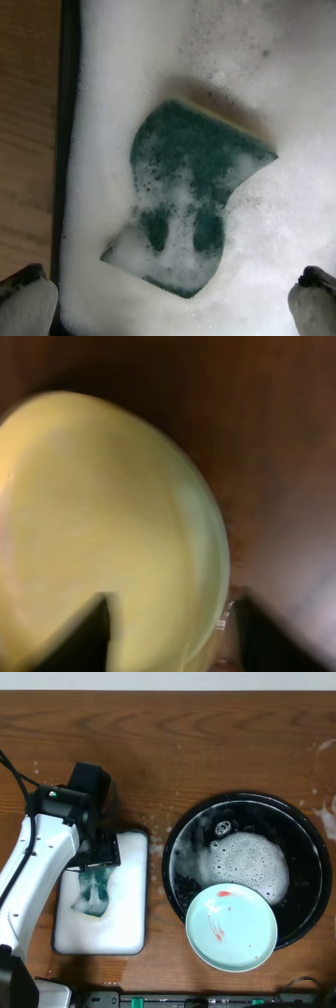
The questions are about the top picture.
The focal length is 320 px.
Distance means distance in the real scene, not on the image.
| point [15, 260] distance from point [233, 134] | 211 mm |
| the sponge at pixel [190, 194]-to-point [15, 260] depth gap | 66 mm |
| point [284, 65] vs point [156, 268] nearer | Point [284, 65] |
| real distance point [239, 273] to the sponge at pixel [190, 194] | 76 mm |
